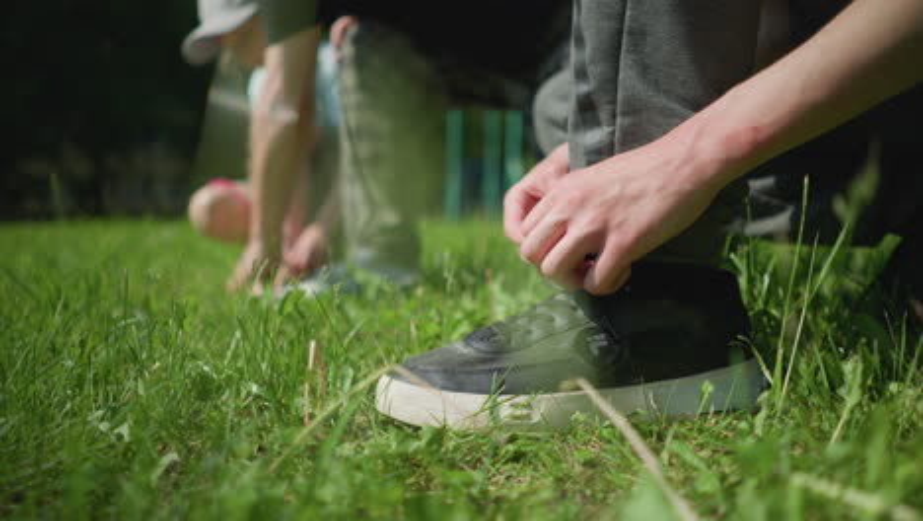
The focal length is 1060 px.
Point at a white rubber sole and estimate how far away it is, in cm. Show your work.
Location: (568, 403)
Endpoints: (379, 411), (762, 391)
Size in the image = √((762 − 379)² + (411 − 391)²) = 384 px
Physical size ≈ 28.7 cm
Depth = focal length × physical size ÷ size in the image = 1060 × 28.7 ÷ 384 = 79.2 cm
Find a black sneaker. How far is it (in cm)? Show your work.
Location: (594, 346)
Endpoints: (377, 397), (748, 326)
Size in the image = √((748 − 377)² + (397 − 326)²) = 378 px
Physical size ≈ 28.8 cm
Depth = focal length × physical size ÷ size in the image = 1060 × 28.8 ÷ 378 = 80.8 cm
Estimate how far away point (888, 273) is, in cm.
96.6
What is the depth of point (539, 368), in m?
0.805
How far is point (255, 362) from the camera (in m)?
0.847
